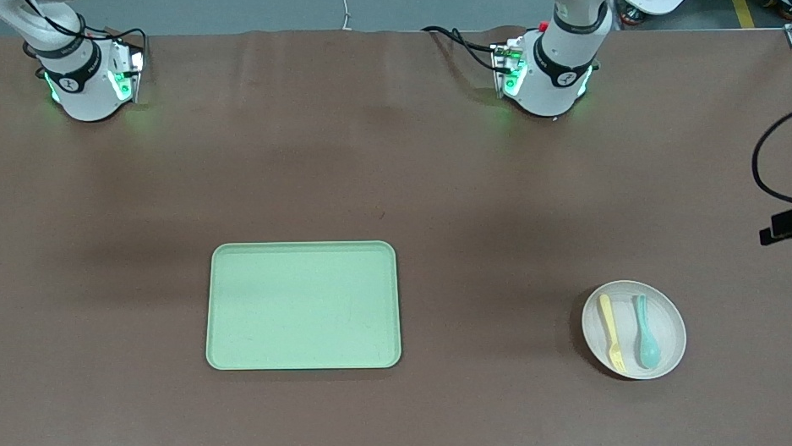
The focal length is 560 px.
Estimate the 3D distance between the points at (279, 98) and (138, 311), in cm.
58.9
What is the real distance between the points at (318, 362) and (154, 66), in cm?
83.9
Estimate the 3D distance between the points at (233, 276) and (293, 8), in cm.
183.8
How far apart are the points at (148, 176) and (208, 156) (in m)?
0.141
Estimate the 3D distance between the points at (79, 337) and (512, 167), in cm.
99.3
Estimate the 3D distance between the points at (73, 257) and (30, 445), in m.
0.386
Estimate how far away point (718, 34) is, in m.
1.371
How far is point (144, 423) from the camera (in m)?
1.060
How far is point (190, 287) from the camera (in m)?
1.158
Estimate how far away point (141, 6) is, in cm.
254.0
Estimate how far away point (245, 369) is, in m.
1.089
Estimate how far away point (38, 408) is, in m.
1.074
